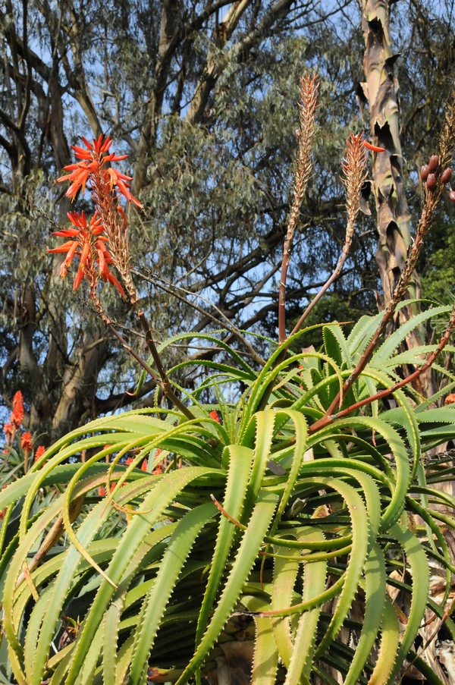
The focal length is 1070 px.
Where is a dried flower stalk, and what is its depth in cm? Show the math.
Position in the image: (299, 183)
Endpoints: (280, 342), (315, 76)
Span in pixels = sqrt((315 - 280)^2 + (342 - 76)^2) = 268 px
True span: about 37.7 cm
Distance from the camera = focal length * true span / span in pixels = 1070 * 37.7 / 268 = 150.5 cm
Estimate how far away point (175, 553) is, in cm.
122.1
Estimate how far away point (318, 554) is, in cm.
123.3
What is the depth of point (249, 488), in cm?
127.4
